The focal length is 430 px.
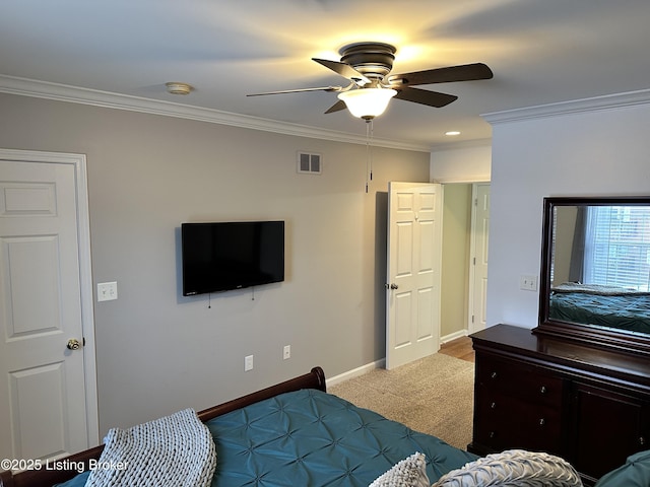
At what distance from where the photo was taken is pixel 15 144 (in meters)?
2.48

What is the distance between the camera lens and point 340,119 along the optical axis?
3.45 meters

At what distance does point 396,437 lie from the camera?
201 cm

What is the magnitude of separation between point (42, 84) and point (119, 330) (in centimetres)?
159

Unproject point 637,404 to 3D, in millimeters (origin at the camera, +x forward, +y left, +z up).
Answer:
(2348, -1705, -879)

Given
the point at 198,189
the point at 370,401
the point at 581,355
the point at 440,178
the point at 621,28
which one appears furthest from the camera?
the point at 440,178

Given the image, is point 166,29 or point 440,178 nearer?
point 166,29

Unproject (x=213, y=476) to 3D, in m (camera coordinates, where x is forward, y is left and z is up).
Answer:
(1.72, 0.44, -0.93)

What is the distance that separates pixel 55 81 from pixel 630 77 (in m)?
3.18

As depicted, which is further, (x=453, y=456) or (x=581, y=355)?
(x=581, y=355)

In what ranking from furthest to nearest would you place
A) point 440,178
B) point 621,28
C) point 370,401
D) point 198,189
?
point 440,178 > point 370,401 > point 198,189 > point 621,28

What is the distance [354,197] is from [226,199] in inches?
57.1

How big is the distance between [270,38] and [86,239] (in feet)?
6.00

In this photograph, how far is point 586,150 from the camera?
292 centimetres

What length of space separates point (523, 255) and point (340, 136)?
196 cm

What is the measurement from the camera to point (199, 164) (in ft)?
10.6

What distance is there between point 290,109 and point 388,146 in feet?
5.82

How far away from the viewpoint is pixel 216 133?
3.32 metres

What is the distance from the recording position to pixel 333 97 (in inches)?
108

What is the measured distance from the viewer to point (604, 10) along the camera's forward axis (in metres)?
1.50

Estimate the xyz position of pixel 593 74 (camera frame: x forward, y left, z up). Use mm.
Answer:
(2256, -1409, 887)

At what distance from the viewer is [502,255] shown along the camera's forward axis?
132 inches

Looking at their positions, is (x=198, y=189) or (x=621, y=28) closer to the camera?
(x=621, y=28)
